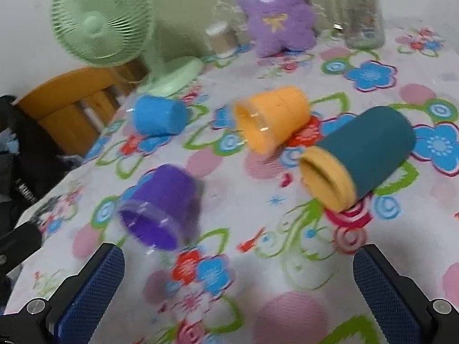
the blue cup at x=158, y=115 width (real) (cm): 6.4
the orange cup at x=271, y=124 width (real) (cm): 6.3
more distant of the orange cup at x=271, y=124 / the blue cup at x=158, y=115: blue cup
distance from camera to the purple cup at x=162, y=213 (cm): 23.9
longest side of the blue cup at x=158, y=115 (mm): 92
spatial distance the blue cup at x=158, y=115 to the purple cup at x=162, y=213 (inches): 8.5
